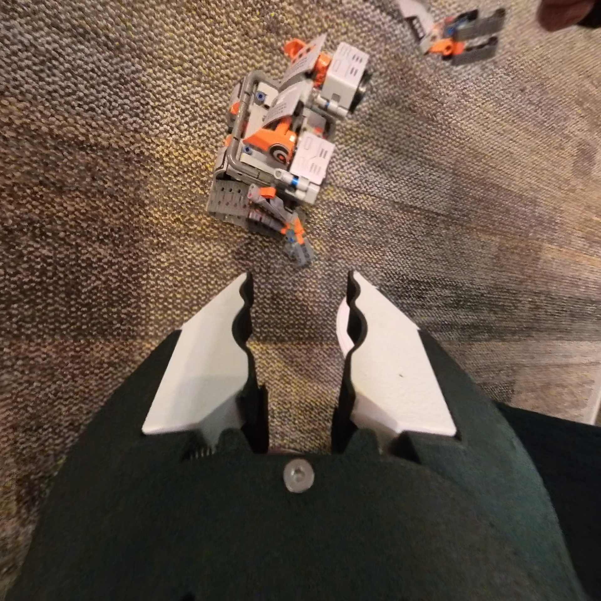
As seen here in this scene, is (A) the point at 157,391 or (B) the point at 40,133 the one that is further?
(B) the point at 40,133

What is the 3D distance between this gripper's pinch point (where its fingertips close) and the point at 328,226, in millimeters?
275

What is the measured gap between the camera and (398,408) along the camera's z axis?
6.5 centimetres

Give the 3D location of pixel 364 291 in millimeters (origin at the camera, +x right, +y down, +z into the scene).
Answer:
(29, -4, 114)

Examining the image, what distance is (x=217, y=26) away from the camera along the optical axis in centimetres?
30.3

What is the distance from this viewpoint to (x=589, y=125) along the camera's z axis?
0.60m

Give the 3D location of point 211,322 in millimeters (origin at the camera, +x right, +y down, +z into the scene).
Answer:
(-34, 8, 95)

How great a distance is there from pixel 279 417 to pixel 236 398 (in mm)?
405

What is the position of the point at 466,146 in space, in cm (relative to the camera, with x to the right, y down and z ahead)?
(31.2, -29.0, 47.4)

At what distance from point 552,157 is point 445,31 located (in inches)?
23.11

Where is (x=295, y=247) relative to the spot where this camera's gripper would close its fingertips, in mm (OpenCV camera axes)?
(-7, -51, 163)

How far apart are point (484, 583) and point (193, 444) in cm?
5.9

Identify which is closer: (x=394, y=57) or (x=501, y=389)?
(x=394, y=57)

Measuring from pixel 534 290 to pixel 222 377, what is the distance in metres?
0.83

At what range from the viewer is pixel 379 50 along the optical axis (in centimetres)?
38.0

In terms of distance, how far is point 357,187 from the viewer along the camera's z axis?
409 mm

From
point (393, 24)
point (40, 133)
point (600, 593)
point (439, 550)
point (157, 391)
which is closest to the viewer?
point (439, 550)

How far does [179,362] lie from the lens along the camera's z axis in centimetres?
7.9

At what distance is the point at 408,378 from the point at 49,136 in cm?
40.6

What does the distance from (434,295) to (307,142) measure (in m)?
0.44

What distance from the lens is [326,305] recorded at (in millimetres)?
427

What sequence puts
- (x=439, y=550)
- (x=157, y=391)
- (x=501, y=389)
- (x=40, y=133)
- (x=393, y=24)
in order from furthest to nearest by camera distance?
(x=501, y=389)
(x=393, y=24)
(x=40, y=133)
(x=157, y=391)
(x=439, y=550)

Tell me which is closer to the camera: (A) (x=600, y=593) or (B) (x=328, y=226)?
(A) (x=600, y=593)

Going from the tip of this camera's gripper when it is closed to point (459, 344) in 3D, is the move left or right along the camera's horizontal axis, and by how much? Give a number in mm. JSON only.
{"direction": "right", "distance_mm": 360}

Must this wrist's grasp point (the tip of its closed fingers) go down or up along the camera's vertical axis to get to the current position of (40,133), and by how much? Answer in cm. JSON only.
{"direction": "up", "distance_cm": 15.9}

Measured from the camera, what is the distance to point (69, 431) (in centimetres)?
32.3

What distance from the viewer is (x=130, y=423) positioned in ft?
0.20
